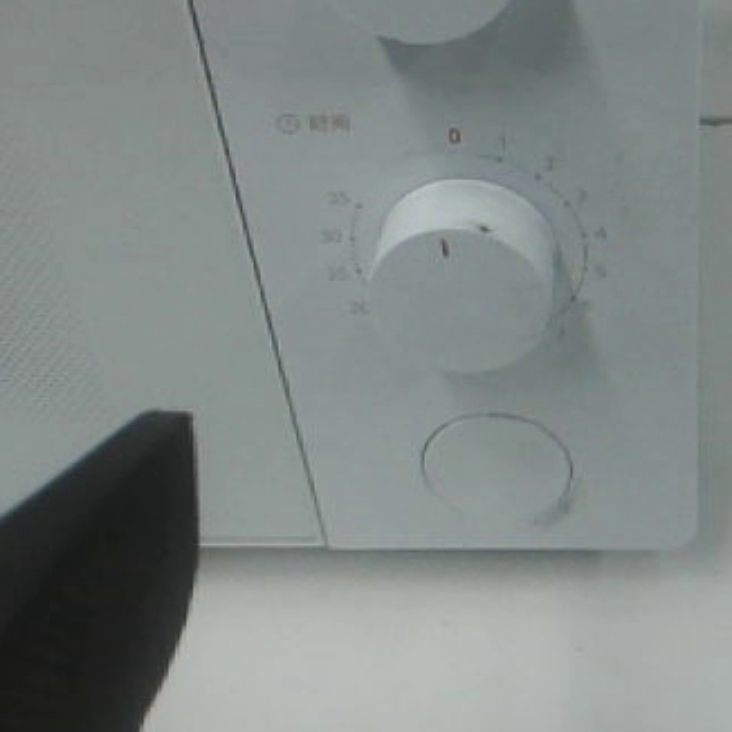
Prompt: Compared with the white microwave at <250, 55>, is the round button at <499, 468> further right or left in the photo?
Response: Right

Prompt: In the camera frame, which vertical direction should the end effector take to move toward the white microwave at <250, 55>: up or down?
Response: Up

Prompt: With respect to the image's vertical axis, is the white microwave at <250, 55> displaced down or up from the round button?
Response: Up

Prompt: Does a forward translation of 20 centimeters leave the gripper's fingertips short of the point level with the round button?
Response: No

